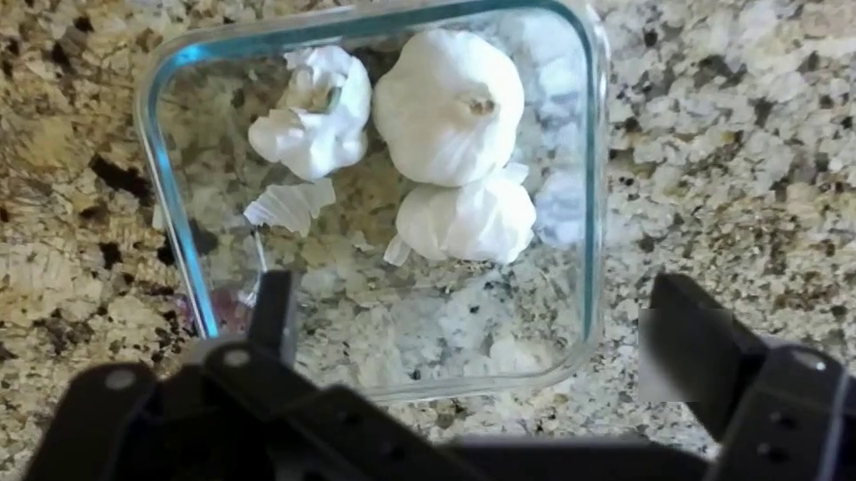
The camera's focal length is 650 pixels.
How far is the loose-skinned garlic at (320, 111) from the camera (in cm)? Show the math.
Real span ≈ 5.1 cm
Edges: (291, 172), (349, 54)
Span in the image = √((349 - 291)² + (172 - 54)²) = 131 px
Depth = focal length · real span / span in the image = 650 · 5.1 / 131 = 25.3 cm
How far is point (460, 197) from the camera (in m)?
0.267
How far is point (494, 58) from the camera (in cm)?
24.7
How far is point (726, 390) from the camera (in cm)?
12.9
